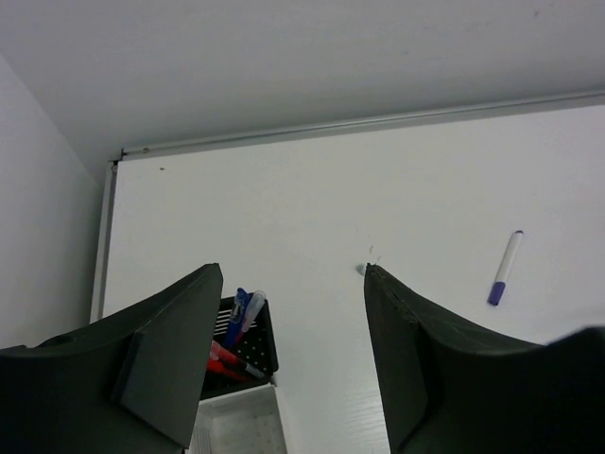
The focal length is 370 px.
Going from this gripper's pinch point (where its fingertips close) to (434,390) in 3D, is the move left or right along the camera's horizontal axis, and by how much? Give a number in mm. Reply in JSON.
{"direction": "right", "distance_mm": 31}

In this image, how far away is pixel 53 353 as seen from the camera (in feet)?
0.199

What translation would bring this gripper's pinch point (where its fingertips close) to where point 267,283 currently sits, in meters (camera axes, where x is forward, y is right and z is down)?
(0.326, -0.042, 0.053)

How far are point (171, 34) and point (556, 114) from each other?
646 mm

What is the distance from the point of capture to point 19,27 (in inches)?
18.07

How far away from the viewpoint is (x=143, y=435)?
0.271 ft

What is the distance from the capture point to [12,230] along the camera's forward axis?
1.469 feet

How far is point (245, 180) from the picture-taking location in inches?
22.06

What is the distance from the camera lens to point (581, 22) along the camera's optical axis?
60.0 cm

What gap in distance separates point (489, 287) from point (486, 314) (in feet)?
0.127

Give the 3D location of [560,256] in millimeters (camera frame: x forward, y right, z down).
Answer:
(501, 347, 40)

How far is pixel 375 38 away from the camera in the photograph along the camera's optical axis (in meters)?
0.558

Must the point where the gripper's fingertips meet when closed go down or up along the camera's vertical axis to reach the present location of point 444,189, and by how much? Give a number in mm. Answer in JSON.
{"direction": "up", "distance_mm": 75}

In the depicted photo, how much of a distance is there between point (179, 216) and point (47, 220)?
7.33 inches

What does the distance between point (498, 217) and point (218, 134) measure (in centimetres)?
46.9

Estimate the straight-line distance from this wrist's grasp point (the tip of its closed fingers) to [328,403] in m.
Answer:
0.309

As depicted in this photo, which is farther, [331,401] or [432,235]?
[432,235]

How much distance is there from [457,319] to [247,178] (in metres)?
0.499

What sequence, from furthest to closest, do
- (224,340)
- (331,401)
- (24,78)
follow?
(24,78) > (331,401) > (224,340)

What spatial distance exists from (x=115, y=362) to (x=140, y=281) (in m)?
0.441

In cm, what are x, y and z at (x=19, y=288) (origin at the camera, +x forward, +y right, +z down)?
(44.4, -34.7, 7.3)

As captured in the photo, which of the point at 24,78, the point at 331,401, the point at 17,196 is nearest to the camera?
the point at 331,401

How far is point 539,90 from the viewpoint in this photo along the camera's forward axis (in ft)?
2.310

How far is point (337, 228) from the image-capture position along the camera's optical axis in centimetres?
51.9

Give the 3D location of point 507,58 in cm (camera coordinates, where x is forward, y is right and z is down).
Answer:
(63.2, 34.6, -29.1)

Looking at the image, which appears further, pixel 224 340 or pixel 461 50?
pixel 461 50

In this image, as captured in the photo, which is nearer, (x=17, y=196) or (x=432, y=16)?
(x=17, y=196)
